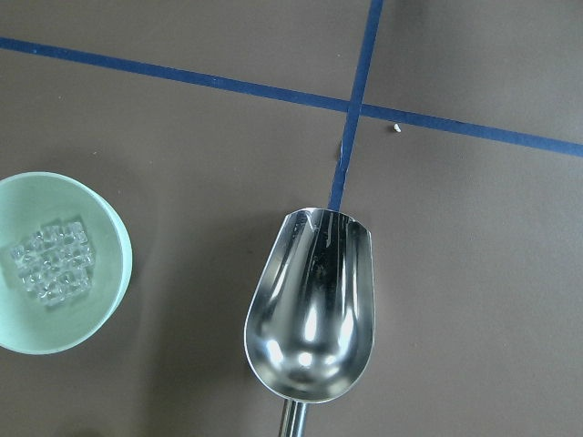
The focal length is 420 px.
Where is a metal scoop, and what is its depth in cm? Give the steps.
Pixel: (311, 316)
Endpoints: (309, 208), (309, 402)
Apparent size = 402 - 208 = 194 px
True size ≈ 14.7 cm
Depth = focal length × true size / apparent size = 420 × 14.7 / 194 = 31.8 cm
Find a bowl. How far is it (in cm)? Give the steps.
Pixel: (37, 199)
Endpoints: (66, 177), (66, 349)
Apparent size = 349 - 177 = 172 px
True size ≈ 13.5 cm
Depth = focal length × true size / apparent size = 420 × 13.5 / 172 = 33.0 cm
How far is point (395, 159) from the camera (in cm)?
35.5
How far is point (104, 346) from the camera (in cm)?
36.5
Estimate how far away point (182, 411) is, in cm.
35.9
